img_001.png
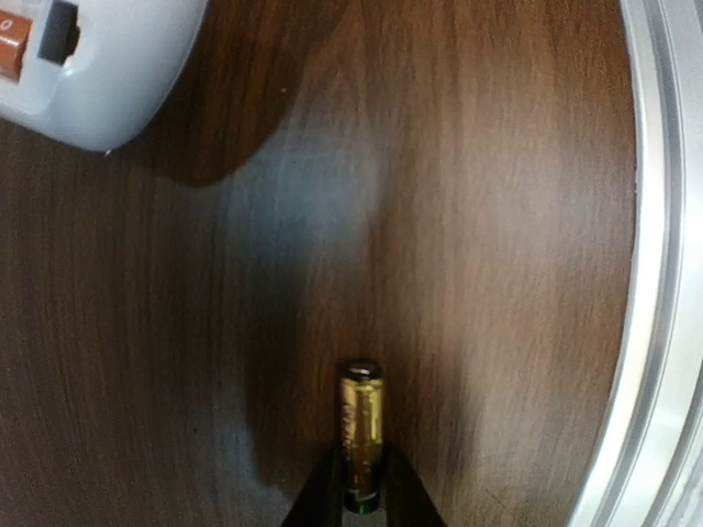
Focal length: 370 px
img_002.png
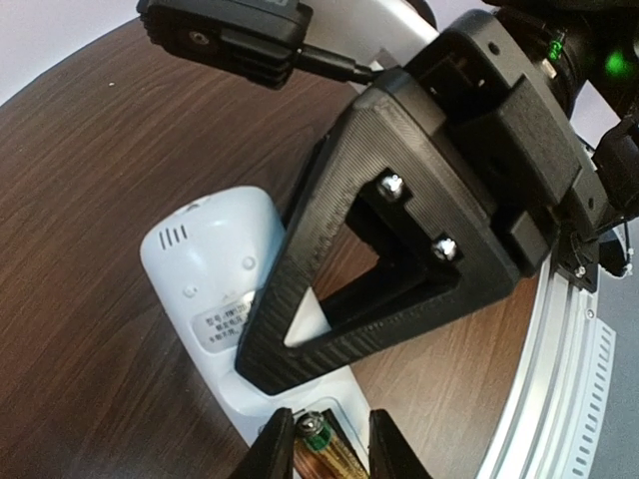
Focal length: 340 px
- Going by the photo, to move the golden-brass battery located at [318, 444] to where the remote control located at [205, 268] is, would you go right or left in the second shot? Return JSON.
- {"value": "left"}
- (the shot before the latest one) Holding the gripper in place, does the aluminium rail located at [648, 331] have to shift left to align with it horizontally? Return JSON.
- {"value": true}
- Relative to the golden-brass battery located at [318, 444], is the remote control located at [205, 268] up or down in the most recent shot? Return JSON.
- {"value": "up"}
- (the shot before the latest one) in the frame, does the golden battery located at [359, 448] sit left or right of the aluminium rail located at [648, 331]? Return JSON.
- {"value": "left"}
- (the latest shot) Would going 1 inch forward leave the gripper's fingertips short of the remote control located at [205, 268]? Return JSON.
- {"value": false}
